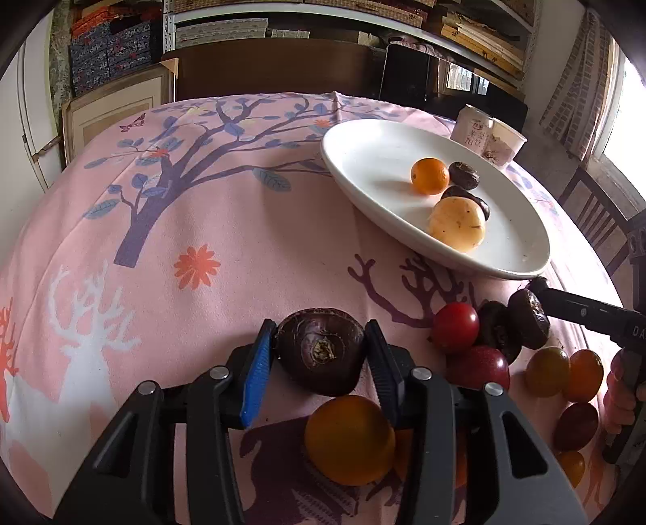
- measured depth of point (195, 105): 342 millimetres
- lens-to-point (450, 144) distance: 285 millimetres
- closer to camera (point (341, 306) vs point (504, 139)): Point (341, 306)
